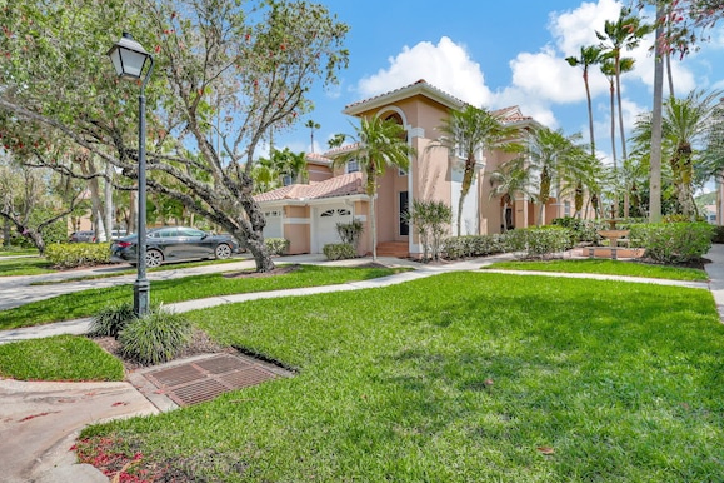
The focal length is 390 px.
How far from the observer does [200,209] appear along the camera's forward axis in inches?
414

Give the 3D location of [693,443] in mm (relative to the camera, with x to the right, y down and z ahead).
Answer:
(2216, 1350, 2701)

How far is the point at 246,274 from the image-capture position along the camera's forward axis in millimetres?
12075

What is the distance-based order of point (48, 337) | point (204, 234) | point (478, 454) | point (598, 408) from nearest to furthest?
point (478, 454) < point (598, 408) < point (48, 337) < point (204, 234)

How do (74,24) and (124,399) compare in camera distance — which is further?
(74,24)

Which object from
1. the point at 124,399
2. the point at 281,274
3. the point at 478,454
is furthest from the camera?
the point at 281,274

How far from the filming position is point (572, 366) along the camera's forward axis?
4.15 m

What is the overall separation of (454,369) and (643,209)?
3978cm

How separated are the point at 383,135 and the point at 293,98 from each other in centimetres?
418

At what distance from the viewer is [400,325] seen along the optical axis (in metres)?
5.86

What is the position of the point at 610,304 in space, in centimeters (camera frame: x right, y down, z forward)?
(422, 107, 677)

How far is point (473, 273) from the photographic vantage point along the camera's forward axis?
11305mm

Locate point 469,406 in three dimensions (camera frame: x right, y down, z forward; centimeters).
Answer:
(88, 135, 327)

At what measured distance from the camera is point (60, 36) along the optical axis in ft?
22.6

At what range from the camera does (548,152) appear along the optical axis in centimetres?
1848

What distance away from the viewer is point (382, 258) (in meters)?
17.2

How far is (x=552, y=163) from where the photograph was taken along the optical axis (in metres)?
18.6

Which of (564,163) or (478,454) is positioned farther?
(564,163)

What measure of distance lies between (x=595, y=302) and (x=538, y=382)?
409 cm

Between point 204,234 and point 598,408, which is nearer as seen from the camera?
point 598,408

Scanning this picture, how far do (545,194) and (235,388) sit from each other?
1790 cm

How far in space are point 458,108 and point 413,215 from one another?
20.9 feet

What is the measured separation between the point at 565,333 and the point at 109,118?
8.86 m
